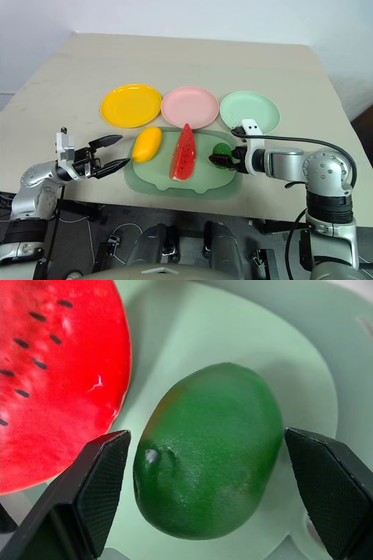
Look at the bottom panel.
The width across the green fruit near x=210, y=455 works out to 2.0 in.
